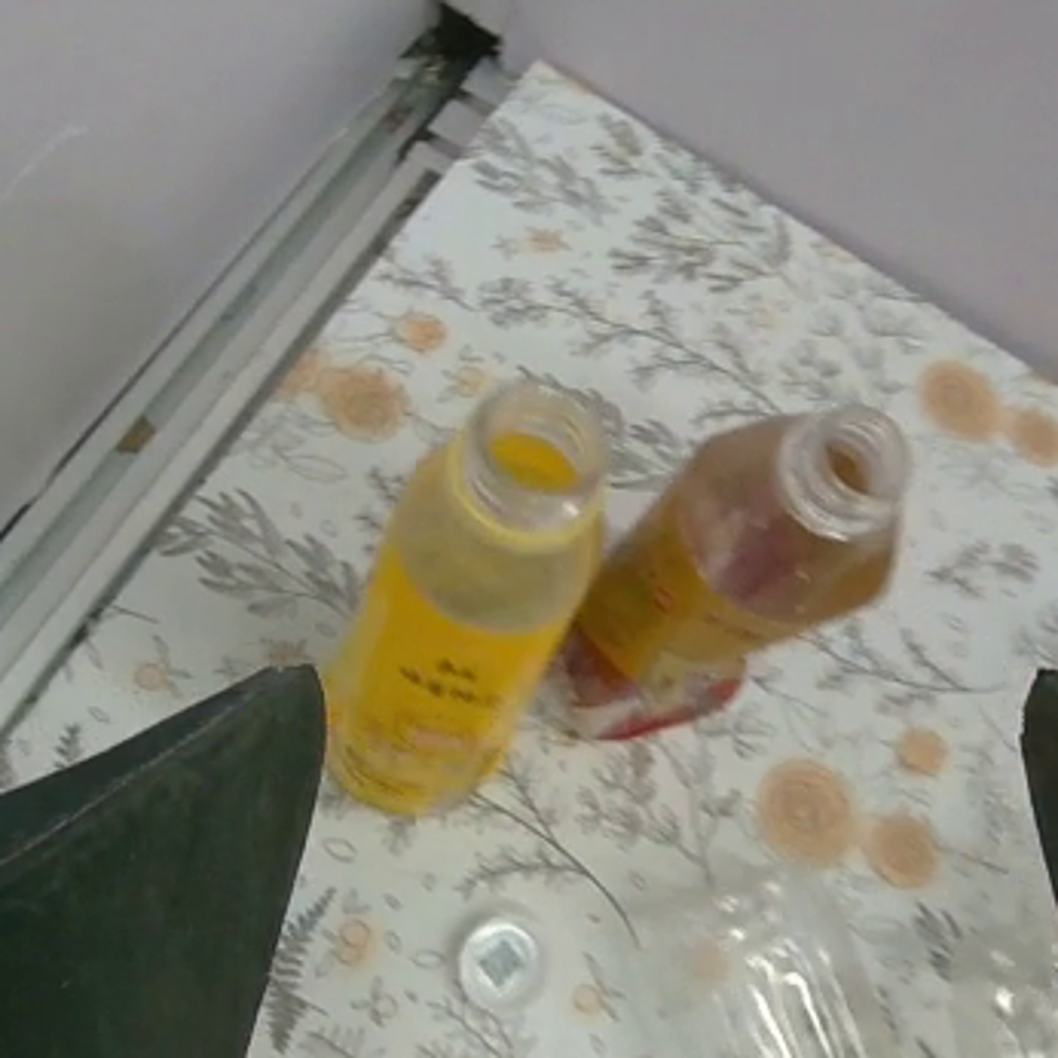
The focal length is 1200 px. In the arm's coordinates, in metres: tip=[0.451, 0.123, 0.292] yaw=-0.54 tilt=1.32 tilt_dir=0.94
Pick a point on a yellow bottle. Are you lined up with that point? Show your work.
Yellow bottle: at (487, 558)
Where the gripper would land if lowered vertically: (410, 944)
Offset right in the image ≈ -0.013 m (as if seen from straight overhead; perspective puts the point's pixel right of the landing spot)
Offset up in the image ≈ 0.049 m
Image right, in the arm's axes = (cos(yaw), sin(yaw)) = (cos(-0.54), sin(-0.54)) = (0.858, -0.514)
Image up, in the arm's axes = (-sin(yaw), cos(yaw)) = (0.514, 0.858)
Move = offset right × image right + offset up × image up = -0.013 × (0.858, -0.514) + 0.049 × (0.514, 0.858) = (0.014, 0.049) m
Target = tip + move = (0.451, 0.123) + (0.014, 0.049) = (0.465, 0.172) m
Distance to move = √(0.014² + 0.049²) = 0.051 m
Lined up (within 0.02 m)? 0.051 ≥ 0.02, so no
